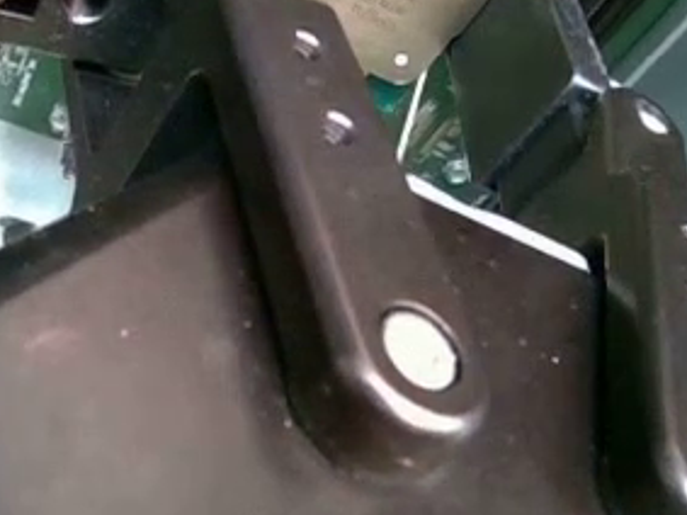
* **nearer of pixel (x=375, y=285) and pixel (x=549, y=1):** Pixel (x=375, y=285).
* **distance from camera to pixel (x=396, y=212):** 7 cm.
* **farther object (pixel (x=552, y=489) | pixel (x=125, y=161)):** Pixel (x=125, y=161).
